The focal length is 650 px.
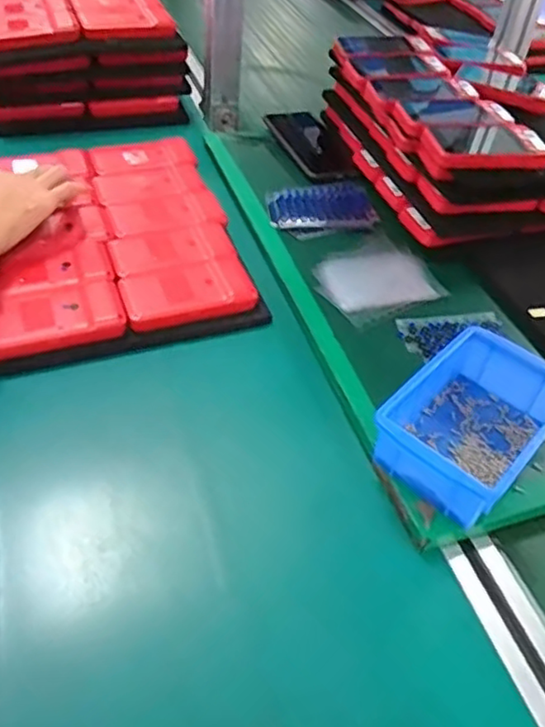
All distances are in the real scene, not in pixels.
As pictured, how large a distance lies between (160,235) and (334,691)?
17.21 inches

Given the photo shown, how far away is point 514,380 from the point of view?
0.524 metres

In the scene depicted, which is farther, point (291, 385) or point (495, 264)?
point (495, 264)

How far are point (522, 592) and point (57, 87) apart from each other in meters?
0.783

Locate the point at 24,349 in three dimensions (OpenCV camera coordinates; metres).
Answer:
(-0.209, -0.013, 0.555)

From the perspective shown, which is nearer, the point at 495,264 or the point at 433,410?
the point at 433,410

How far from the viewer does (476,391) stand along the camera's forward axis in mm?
543

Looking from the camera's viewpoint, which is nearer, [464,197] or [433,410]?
[433,410]

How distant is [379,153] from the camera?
764 mm

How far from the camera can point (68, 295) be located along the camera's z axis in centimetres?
58.8

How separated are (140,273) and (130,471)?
0.202 meters

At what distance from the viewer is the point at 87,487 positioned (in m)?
0.495

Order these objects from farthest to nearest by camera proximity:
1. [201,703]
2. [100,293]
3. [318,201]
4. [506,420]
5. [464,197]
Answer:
[318,201] > [464,197] > [100,293] > [506,420] > [201,703]

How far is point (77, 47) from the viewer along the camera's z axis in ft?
2.686

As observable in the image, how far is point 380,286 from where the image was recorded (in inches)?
25.71

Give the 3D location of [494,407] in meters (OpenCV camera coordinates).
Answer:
(0.183, 0.036, 0.534)

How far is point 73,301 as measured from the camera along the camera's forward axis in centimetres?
58.3

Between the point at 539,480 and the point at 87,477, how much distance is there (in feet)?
1.122

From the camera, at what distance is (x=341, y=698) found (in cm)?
43.8

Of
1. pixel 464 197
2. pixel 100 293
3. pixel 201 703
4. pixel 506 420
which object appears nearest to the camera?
pixel 201 703

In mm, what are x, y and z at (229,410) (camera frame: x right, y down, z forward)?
(-37, 39, 561)

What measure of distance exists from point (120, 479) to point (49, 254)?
242mm

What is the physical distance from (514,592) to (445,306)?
27.6 cm
